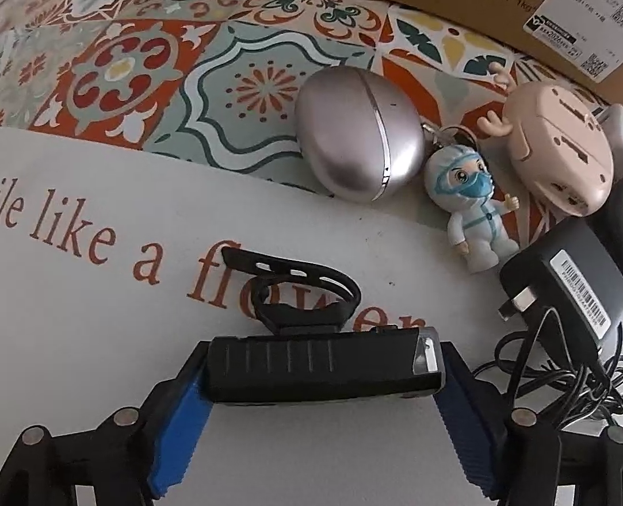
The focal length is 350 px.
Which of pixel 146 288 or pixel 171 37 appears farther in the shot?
pixel 171 37

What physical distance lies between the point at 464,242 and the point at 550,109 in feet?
0.253

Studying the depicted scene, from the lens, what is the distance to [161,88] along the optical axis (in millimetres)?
159

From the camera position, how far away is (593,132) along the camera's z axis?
12.7 centimetres

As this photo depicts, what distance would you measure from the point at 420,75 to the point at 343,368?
158 millimetres

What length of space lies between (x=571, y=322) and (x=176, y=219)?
0.161 meters

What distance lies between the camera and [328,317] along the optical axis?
0.358ft

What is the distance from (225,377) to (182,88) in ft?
0.468

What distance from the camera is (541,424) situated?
6.4 cm

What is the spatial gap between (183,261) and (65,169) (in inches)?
3.43

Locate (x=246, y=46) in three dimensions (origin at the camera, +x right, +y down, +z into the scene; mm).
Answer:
(-37, -114, 170)

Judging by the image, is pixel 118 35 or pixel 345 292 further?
pixel 118 35

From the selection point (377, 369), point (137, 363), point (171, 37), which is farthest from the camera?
point (171, 37)

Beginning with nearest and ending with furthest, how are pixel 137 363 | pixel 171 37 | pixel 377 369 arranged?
1. pixel 377 369
2. pixel 137 363
3. pixel 171 37

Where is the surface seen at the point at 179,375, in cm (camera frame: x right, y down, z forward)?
(-3.9, 3.6, 9.4)

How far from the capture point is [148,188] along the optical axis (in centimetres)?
14.1

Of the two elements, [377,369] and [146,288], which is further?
[146,288]

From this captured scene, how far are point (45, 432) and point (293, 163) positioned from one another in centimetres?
13.5

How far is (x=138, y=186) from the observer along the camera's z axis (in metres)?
0.142

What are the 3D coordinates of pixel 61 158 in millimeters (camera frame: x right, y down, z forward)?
(-129, -49, 145)

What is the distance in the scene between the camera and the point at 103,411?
113mm

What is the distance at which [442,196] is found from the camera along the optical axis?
0.428ft

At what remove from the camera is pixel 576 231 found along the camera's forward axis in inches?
4.61
